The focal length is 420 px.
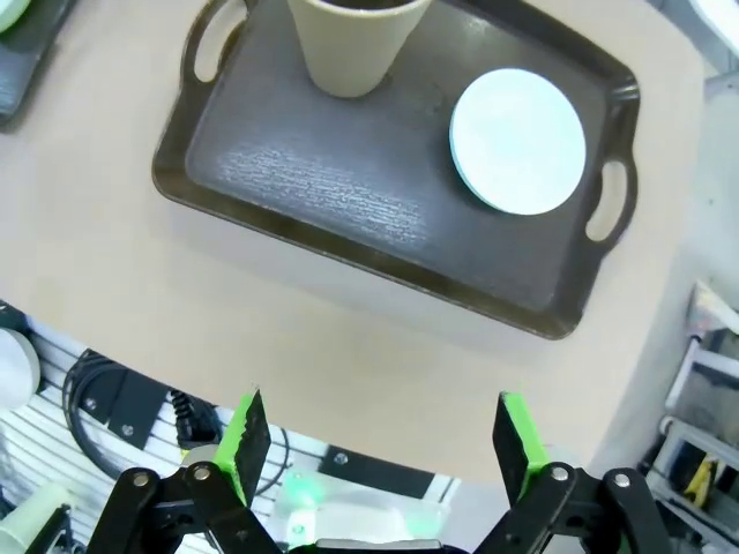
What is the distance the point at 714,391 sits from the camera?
155.6 centimetres

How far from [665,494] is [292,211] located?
1.989 metres

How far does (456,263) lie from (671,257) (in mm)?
268

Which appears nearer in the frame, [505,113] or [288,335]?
[505,113]

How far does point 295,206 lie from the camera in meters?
0.333

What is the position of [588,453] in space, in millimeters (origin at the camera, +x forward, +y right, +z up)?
(408, 247, -191)

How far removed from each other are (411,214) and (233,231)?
148 millimetres

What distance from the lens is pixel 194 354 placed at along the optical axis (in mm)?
342

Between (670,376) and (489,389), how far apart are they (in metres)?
1.654

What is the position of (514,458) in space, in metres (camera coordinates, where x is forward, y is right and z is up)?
(0.109, 0.041, -0.050)

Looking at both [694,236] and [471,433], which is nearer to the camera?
[471,433]

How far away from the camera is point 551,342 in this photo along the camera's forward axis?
38.1 cm

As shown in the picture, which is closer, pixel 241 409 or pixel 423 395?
pixel 241 409

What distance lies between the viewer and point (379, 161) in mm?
336

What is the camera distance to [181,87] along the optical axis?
0.286 meters

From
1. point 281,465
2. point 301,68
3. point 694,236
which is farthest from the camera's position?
point 694,236

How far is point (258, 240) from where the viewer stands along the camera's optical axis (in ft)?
1.105

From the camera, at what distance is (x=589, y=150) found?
0.359 metres

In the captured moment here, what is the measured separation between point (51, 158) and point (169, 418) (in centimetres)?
34.4

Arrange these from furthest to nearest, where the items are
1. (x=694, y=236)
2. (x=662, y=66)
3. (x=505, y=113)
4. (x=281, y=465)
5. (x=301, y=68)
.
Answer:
1. (x=694, y=236)
2. (x=281, y=465)
3. (x=662, y=66)
4. (x=301, y=68)
5. (x=505, y=113)

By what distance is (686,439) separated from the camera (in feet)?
4.496

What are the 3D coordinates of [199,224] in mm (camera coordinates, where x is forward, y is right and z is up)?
(329, -143, 50)

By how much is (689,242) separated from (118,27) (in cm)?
188.2
